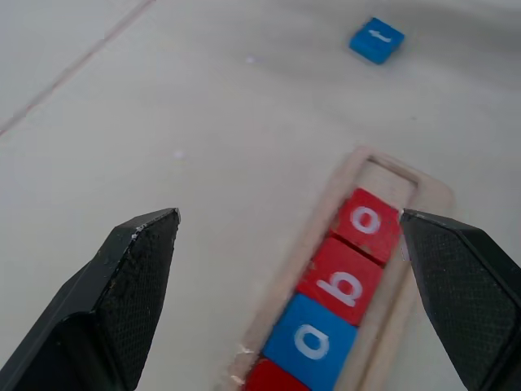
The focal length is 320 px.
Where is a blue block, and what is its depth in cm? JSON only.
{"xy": [310, 342], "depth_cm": 13.4}
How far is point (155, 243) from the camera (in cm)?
8.2
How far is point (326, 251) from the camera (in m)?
0.153
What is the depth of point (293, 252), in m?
0.159
